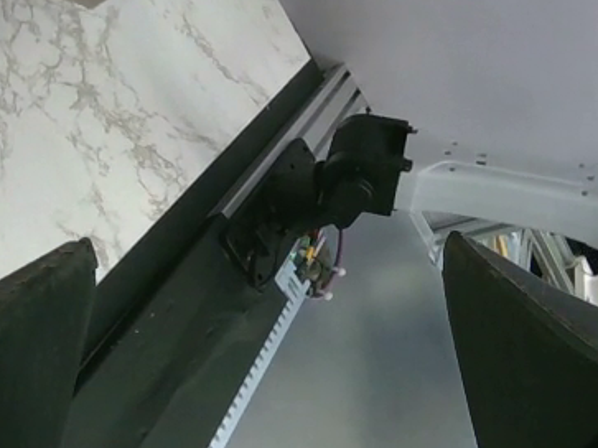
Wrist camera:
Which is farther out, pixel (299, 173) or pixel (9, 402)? pixel (299, 173)
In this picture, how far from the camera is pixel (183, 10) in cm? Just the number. 62.2
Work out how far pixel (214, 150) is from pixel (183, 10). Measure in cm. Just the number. 14.7
